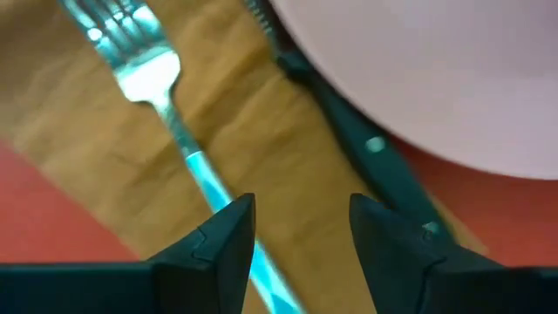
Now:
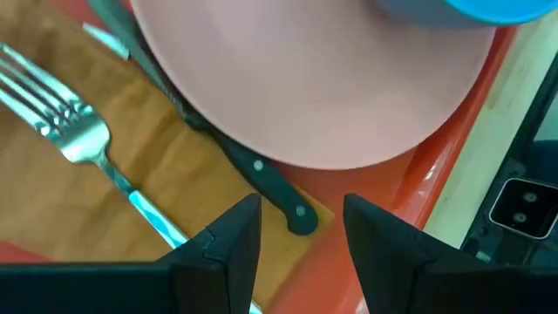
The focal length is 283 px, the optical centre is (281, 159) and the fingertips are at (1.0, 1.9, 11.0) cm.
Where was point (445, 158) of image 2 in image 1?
out of view
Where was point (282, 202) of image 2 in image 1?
[402, 207]
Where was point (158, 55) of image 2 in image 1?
out of view
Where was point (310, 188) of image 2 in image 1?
[452, 198]
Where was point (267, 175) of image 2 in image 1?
[385, 163]
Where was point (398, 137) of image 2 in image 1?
out of view
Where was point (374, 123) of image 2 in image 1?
out of view
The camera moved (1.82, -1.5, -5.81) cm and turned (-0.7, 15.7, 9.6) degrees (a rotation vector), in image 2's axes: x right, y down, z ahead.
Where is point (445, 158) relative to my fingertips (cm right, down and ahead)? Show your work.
In image 1: out of view, so can't triangulate
Estimated depth ~ 22.4 cm
Right of the camera ~ 13.2 cm
Down from the camera ~ -0.1 cm
From the fingertips = (right, down, depth) - fingertips = (13.2, -0.1, 22.4) - (1.0, 1.9, 11.0) = (12.2, -2.0, 11.4) cm
Is that point where the fingertips would close? no
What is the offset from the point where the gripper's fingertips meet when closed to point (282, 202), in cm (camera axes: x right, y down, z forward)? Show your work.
In image 1: (402, 207)
Lens distortion: small
Without the rotation = (402, 207) rotated by (0.7, -15.7, -9.6) degrees = (324, 187)
Shift in x = 324 - 282 = 42 px
Pixels from centre = 324 - 281 = 43 px
Depth = (focal length * move right - pixels from centre * move ahead) / shift = (283 * 1.82 - 43 * (-5.81)) / 42 = (515.06 - (-249.83)) / 42 = 764.89 / 42 = 18.2 cm
Right of the camera = (x - centre x) * depth / focal length = (282 - 281) * 18.2 / 283 = 0.1 cm
Down from the camera = (y - centre y) * depth / focal length = (202 - 159) * 18.2 / 283 = 2.8 cm
From the fingertips = (right, down, depth) - fingertips = (0.1, 2.8, 18.2) - (1.0, 1.9, 11.0) = (-0.9, 0.9, 7.2) cm
Is that point where the fingertips would close? no
